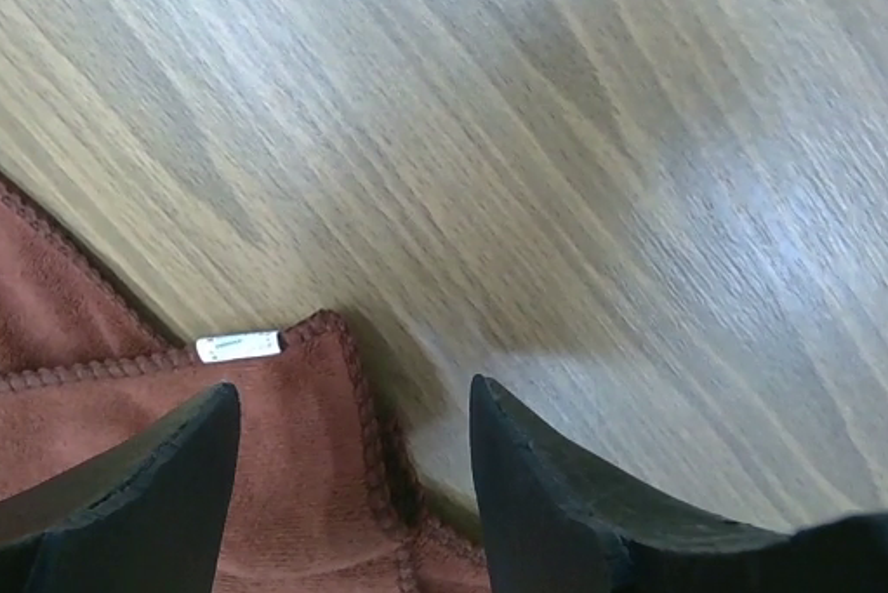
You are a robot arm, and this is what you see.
would the gripper's fingertips end up short of the small white label after going 0.99 cm forward? Answer: Yes
Is the towel at (x=304, y=473) located at a straight-line distance greater than 6 cm from the gripper's fingertips? Answer: No
Quick one: left or right to back the gripper off from the small white label? Answer: Right
Looking at the picture, is the towel at (x=304, y=473) down or up from the small white label? Just say which. Answer: Down
